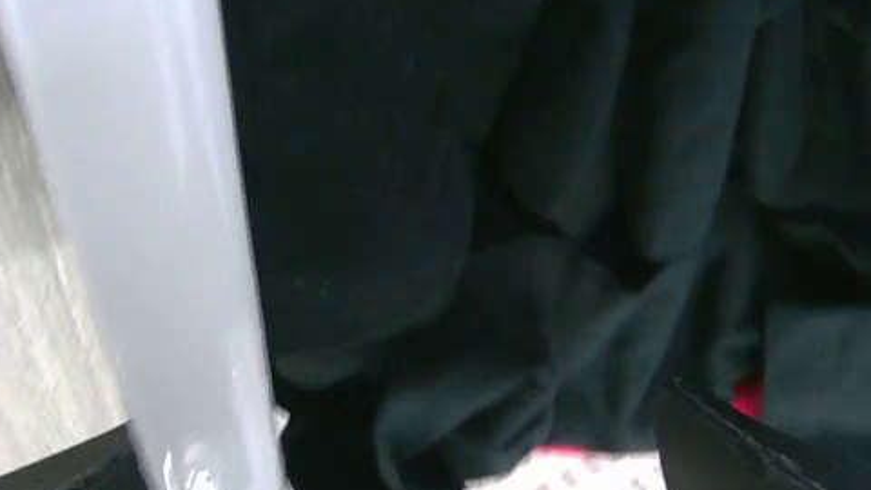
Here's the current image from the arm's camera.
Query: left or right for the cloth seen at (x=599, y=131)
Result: Right
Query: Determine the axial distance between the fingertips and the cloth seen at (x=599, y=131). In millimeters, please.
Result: 34 mm
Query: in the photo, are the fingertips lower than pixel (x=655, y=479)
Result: No
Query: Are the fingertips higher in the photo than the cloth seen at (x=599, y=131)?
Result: No
